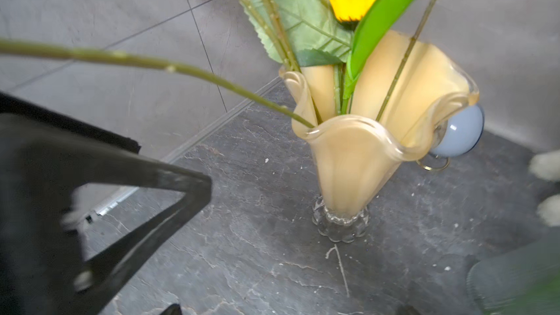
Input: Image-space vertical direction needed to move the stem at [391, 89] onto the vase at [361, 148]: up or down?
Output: down
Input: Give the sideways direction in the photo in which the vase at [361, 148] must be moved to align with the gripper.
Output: left
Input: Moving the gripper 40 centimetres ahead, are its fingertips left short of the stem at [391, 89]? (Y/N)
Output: N
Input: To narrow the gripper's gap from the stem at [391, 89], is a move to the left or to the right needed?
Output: right
